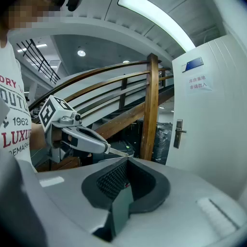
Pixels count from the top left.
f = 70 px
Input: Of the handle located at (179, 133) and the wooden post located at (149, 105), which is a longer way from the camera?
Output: the wooden post
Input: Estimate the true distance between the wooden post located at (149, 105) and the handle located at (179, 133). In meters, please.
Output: about 0.593 m
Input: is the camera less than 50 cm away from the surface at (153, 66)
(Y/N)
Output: N
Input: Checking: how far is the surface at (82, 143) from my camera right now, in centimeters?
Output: about 14.0 cm
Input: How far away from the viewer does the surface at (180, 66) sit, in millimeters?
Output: about 638 mm
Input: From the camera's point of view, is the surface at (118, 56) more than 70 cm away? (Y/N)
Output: Y
